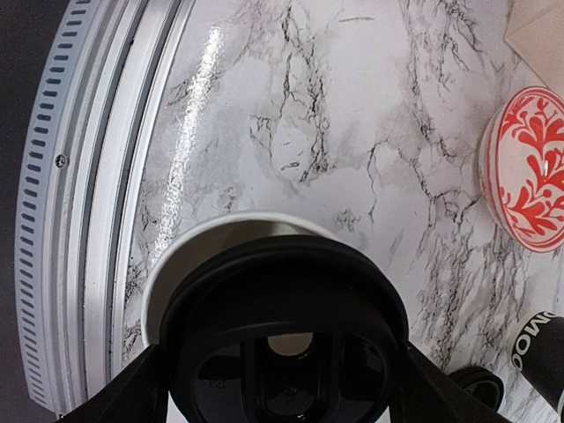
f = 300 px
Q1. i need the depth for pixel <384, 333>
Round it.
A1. 7 cm

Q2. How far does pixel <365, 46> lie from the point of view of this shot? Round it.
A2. 19 cm

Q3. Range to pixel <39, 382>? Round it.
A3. 22 cm

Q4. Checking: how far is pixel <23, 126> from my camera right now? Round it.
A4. 20 cm

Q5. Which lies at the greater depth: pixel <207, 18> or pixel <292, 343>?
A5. Pixel <207, 18>

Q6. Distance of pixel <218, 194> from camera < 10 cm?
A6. No

